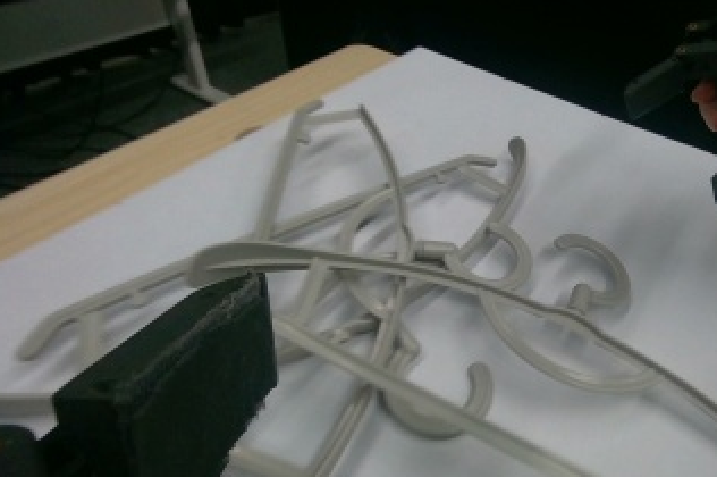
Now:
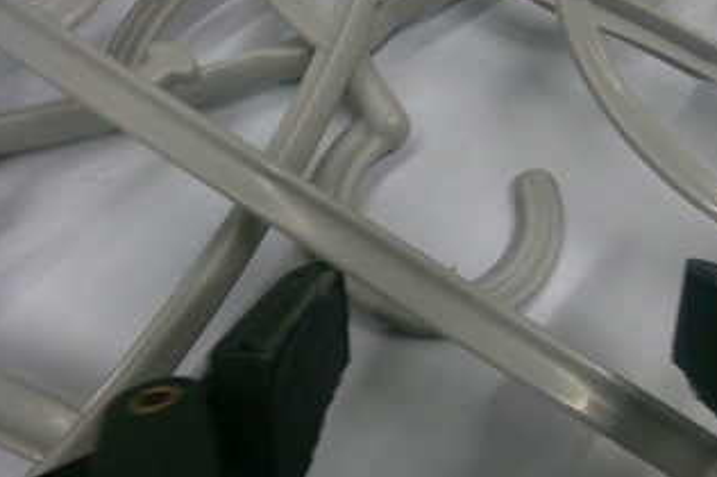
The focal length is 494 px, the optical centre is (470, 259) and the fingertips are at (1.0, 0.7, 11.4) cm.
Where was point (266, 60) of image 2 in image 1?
[357, 325]
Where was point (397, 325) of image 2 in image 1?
[428, 433]
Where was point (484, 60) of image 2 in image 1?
[449, 313]
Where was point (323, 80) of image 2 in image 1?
[388, 336]
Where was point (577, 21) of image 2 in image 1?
[486, 300]
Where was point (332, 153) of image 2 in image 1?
[389, 363]
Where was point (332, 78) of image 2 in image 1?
[391, 335]
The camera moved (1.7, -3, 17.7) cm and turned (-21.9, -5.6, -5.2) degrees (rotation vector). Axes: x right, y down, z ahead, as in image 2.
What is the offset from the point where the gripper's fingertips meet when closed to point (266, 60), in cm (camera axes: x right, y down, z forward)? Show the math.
Match in image 1: (357, 325)
Lens distortion: small
Without the rotation = (357, 325) rotated by (21.9, 5.6, 5.2) degrees = (408, 125)
Parallax in x = 408 - 266 = 142 px
Pixels from centre = 408 - 470 = -62 px
Depth = (focal length × move right - pixels from centre × move ahead) / parallax = (494 × 1.7 - (-62) × 17.7) / 142 = (839.8 - (-1097.4)) / 142 = 1937.2 / 142 = 13.6 cm
Right of the camera = (x - centre x) × depth / focal length = (266 - 470) × 13.6 / 494 = -5.6 cm
Down from the camera = (y - centre y) × depth / focal length = (60 - 259) × 13.6 / 494 = -5.5 cm
Offset = (right, down, depth) - fingertips = (-5.6, -5.5, 13.6) - (1.0, 0.7, 11.4) = (-6.6, -6.2, 2.2) cm
Between the fingers? no
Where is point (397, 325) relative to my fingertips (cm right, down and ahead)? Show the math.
Match in image 1: (428, 433)
Lens distortion: small
Without the rotation = (428, 433) rotated by (21.9, 5.6, 5.2) degrees = (472, 235)
Parallax in y = 235 - 325 = -90 px
Pixels from centre = 235 - 259 = -24 px
Depth = (focal length × move down - pixels from centre × move ahead) / parallax = (494 × (-3) - (-24) × 17.7) / (-90) = (-1482 - (-424.8)) / (-90) = -1057.2 / (-90) = 11.7 cm
Right of the camera = (x - centre x) × depth / focal length = (397 - 470) × 11.7 / 494 = -1.7 cm
Down from the camera = (y - centre y) × depth / focal length = (325 - 259) × 11.7 / 494 = 1.6 cm
Offset = (right, down, depth) - fingertips = (-1.7, 1.6, 11.7) - (1.0, 0.7, 11.4) = (-2.7, 0.9, 0.3) cm
Between the fingers? maybe
